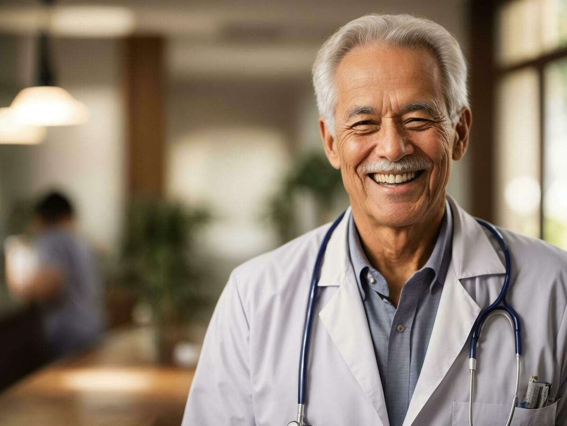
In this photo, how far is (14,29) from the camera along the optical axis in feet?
18.0

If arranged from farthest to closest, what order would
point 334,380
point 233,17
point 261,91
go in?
point 261,91
point 233,17
point 334,380

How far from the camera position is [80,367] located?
9.42ft

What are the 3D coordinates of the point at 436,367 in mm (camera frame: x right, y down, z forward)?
(318, 321, 1290)

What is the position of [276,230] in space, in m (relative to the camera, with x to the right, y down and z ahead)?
(-0.07, 0.16, 5.82)

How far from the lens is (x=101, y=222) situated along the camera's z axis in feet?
18.7

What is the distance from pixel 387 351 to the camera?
1.36m

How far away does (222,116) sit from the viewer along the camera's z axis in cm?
600

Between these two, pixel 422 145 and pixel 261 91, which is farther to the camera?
pixel 261 91

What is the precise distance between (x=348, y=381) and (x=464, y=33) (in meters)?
4.36

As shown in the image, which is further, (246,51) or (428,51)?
(246,51)

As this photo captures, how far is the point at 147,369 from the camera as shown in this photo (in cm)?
280

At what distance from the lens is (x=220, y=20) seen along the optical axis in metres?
5.15

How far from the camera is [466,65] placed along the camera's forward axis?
1.45 meters

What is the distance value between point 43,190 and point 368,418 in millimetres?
4945

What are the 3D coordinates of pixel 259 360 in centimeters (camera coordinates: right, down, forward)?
(-5, 33, 140)

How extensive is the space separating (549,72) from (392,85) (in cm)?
330

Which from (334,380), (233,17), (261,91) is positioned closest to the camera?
(334,380)

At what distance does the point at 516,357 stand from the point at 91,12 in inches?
186

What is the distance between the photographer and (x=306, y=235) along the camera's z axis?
1.62m

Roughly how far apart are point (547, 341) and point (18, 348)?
3.00 metres

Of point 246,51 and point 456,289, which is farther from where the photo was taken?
point 246,51

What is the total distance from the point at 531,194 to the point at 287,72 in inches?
102
